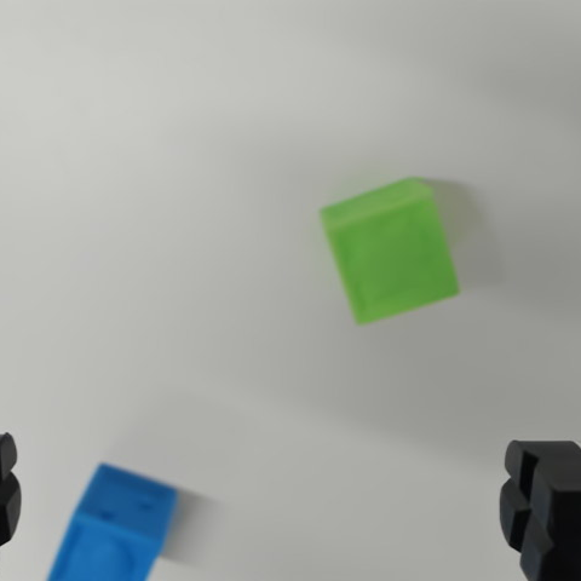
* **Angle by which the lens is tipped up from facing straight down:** 16 deg
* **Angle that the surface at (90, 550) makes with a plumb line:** 87 deg
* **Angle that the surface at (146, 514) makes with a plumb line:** 0 deg
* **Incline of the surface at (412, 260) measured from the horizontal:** 1 deg
